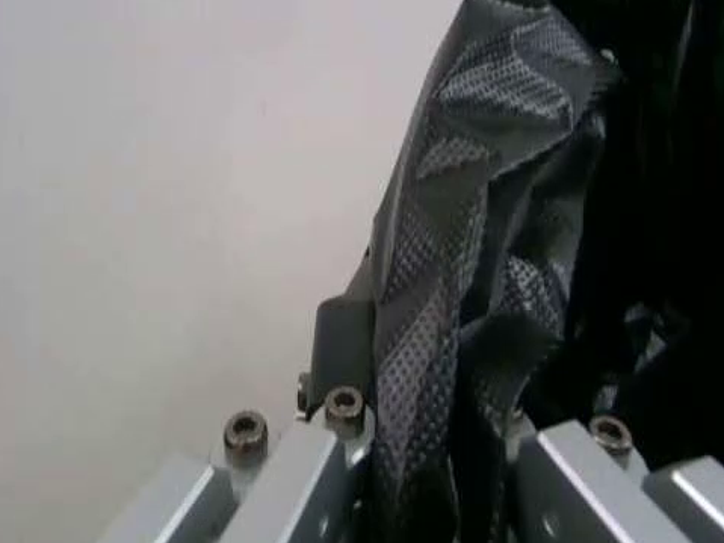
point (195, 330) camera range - 0.408 m.
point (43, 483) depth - 0.406 m.
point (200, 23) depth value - 0.369 m.
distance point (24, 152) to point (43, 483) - 0.209 m.
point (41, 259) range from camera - 0.376 m.
